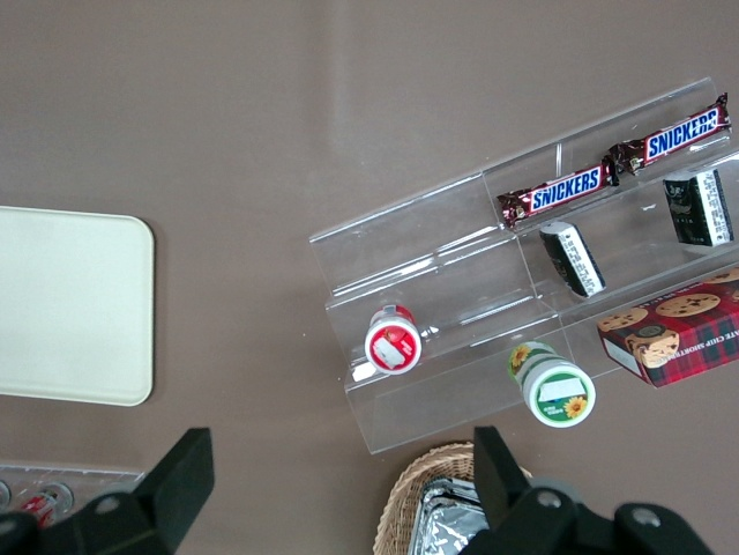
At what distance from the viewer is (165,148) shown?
0.57 metres

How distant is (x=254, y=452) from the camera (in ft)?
2.06

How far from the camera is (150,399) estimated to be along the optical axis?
24.63 inches

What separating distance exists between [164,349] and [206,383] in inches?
2.78

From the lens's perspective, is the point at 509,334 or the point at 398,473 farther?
the point at 398,473

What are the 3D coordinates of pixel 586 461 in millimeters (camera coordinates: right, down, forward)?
(275, 247, 606)

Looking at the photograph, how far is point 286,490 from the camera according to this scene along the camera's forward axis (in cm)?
63.3

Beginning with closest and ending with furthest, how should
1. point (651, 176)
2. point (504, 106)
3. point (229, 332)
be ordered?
point (651, 176), point (504, 106), point (229, 332)

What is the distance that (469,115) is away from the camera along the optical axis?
0.55 m

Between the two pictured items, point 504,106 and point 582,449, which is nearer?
point 504,106

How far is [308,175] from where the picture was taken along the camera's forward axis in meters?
0.57

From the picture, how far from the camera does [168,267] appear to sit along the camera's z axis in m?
0.60

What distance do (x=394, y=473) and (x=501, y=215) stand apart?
0.37 m

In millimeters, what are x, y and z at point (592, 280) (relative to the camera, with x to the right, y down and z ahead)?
(206, 6, 437)

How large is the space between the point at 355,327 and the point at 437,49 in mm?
350

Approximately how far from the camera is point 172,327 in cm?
60.8

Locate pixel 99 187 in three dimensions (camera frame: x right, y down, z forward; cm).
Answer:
(-35.3, -11.0, 58.8)

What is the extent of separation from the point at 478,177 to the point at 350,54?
21.1 centimetres

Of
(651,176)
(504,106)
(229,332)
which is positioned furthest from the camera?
(229,332)

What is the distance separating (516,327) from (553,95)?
0.28 meters

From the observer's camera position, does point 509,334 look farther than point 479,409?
Yes

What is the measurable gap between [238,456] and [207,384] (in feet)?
0.36

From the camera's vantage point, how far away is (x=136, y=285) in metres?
0.60
